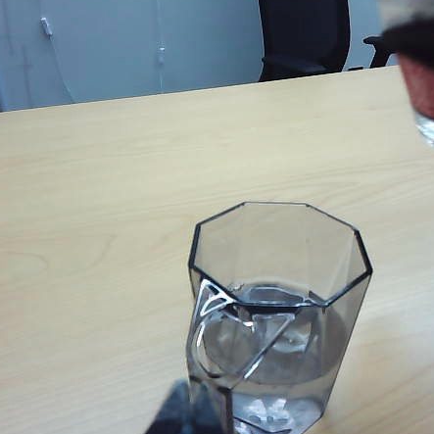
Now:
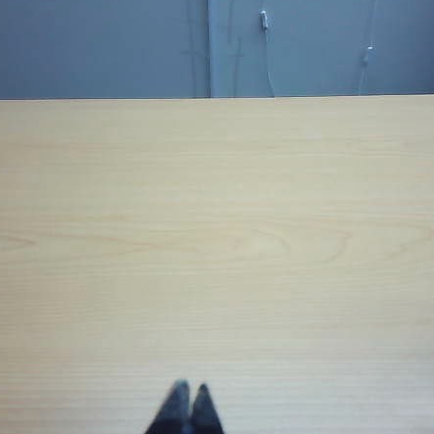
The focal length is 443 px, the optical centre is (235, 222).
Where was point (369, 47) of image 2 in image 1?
[161, 48]
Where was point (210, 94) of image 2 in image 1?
[2, 110]
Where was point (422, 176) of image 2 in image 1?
[187, 167]
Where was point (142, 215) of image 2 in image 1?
out of view
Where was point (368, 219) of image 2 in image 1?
[134, 217]
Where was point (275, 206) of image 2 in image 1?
[38, 222]
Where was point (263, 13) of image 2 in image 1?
[43, 19]
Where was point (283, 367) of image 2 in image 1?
[33, 390]
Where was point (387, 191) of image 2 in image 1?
[154, 186]
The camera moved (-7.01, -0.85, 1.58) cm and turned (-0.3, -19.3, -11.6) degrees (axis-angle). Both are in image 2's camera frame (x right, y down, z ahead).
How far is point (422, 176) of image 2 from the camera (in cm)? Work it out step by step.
In image 1: (187, 167)
Lens distortion: small
Without the rotation = (187, 167) rotated by (0.3, 19.3, 11.6) degrees = (350, 170)
Parallax in x = 350 - 422 = -72 px
Pixels from centre = 350 - 235 = 115 px
Depth = (focal length * move right - pixels from centre * move ahead) / parallax = (443 * (-7.01) - 115 * 1.58) / (-72) = (-3105.43 - 181.7) / (-72) = -3287.13 / (-72) = 45.7 cm
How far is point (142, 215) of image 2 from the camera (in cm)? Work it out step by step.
In image 1: out of view, so can't triangulate
Depth ~ 40.9 cm
